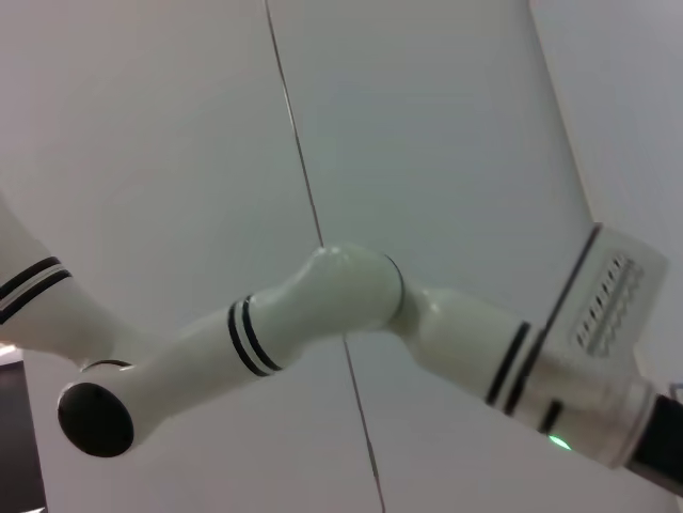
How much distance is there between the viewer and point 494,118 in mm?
1001

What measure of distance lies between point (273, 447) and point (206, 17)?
0.607 meters

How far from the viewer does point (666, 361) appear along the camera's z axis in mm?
915

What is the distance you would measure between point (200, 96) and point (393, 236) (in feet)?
1.105

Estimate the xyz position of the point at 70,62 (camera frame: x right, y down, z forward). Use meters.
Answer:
(-0.377, -0.265, 0.886)

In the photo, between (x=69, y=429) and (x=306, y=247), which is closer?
(x=69, y=429)

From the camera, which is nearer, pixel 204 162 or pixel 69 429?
pixel 69 429

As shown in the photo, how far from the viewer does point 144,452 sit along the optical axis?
81.3 cm

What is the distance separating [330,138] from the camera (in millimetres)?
940

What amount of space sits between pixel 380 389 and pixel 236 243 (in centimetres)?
28.2

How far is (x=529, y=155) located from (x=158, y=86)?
559 millimetres

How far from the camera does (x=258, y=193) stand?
0.904 m

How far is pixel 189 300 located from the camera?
85.7cm

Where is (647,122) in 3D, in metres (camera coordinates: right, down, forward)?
(0.401, -0.182, 0.878)

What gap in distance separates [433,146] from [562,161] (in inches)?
8.30

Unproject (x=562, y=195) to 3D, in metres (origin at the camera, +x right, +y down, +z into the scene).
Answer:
(0.330, -0.097, 1.002)

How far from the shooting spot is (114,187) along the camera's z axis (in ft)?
2.840

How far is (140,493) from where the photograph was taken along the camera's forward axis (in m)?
0.803

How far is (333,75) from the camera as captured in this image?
3.143 feet

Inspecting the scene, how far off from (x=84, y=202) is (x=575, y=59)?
73.8 cm

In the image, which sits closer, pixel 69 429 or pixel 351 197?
pixel 69 429
